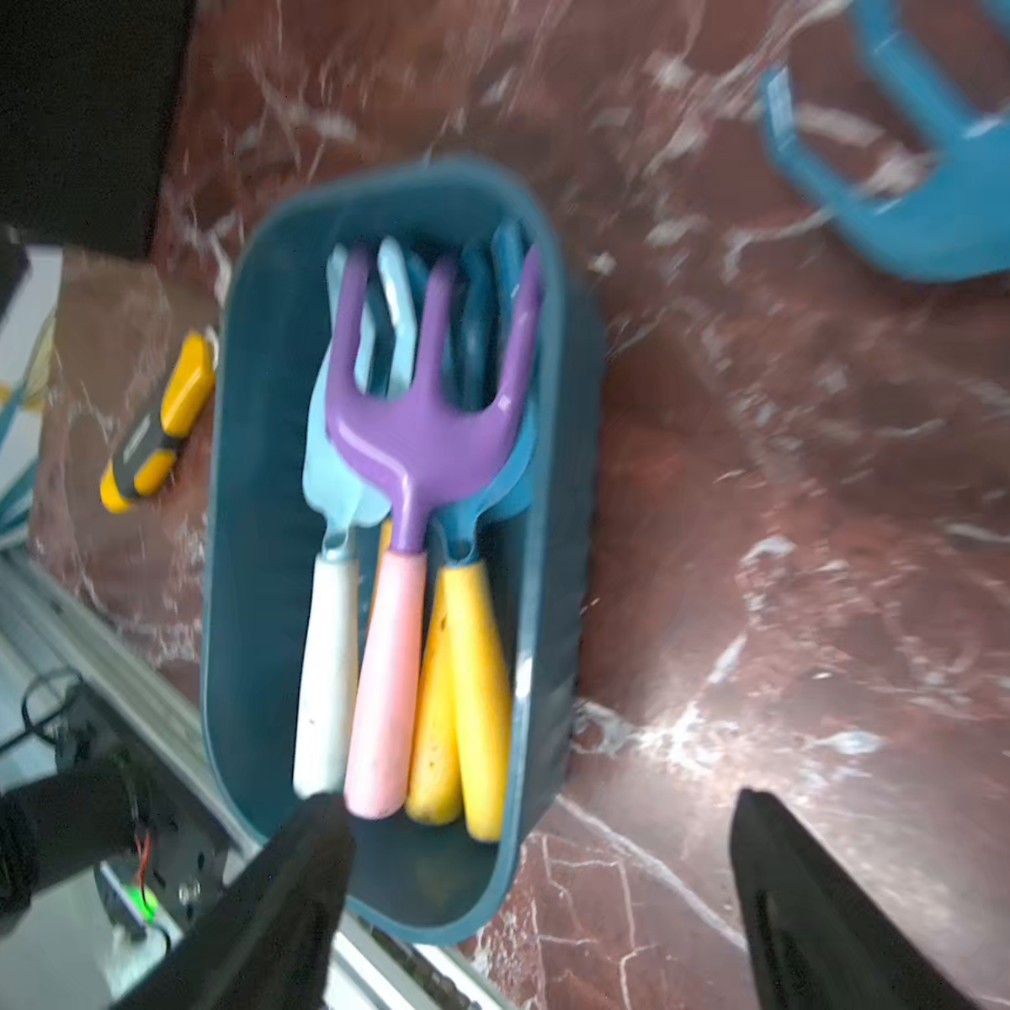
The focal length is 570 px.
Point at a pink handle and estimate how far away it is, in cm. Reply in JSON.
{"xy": [385, 703], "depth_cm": 22.1}
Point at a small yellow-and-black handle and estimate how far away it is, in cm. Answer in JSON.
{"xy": [144, 460], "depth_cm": 36.3}
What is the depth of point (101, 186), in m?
0.354
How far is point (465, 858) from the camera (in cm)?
21.5
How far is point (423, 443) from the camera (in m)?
0.212
